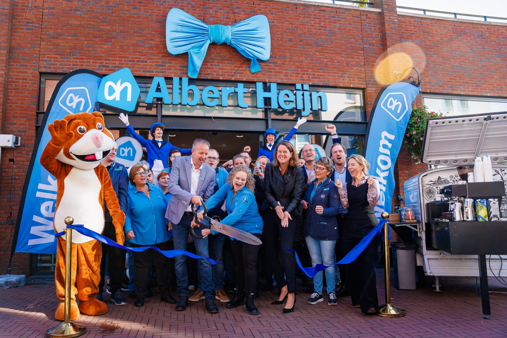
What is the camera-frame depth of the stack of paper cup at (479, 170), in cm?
432.4
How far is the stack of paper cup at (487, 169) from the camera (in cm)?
426.2
